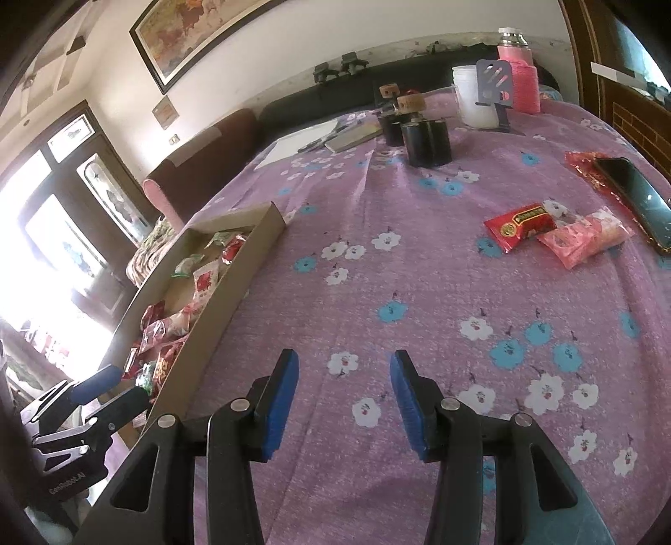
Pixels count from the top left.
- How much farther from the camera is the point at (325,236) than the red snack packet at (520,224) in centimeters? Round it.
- 10 centimetres
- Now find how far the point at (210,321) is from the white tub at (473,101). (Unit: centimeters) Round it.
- 45 centimetres
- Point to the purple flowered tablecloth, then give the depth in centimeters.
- (418,294), 18 centimetres
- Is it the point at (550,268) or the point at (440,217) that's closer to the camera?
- the point at (550,268)
